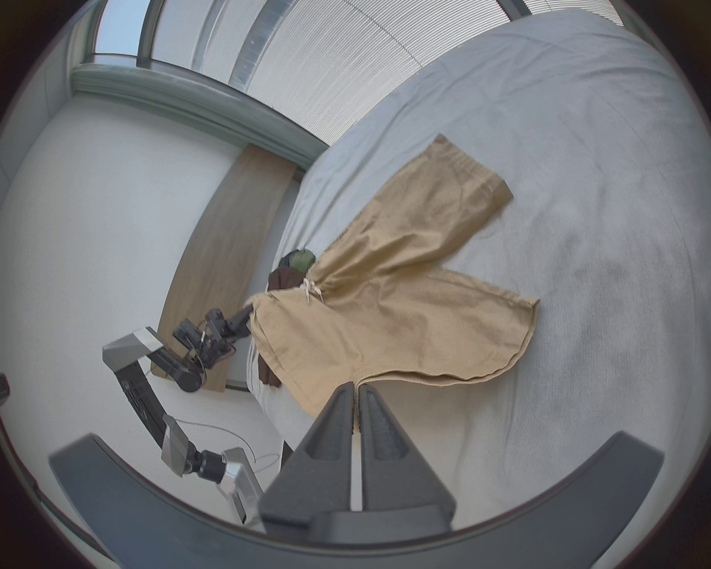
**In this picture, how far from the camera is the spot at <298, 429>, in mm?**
Relative to the camera, the spot at <298, 429> sits at a depth of 392 mm.

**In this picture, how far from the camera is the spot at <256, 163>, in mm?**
Relative to the camera, the spot at <256, 163> sits at a depth of 1072 mm.

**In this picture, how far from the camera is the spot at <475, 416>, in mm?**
Relative to the camera, the spot at <475, 416> sits at a depth of 160 mm.

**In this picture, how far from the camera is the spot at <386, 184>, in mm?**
Relative to the camera, the spot at <386, 184> sits at a depth of 385 mm.

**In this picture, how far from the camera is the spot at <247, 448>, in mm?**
Relative to the camera, the spot at <247, 448> sits at a depth of 830 mm.

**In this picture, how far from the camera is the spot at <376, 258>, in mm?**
Relative to the camera, the spot at <376, 258> sits at a depth of 328 mm.

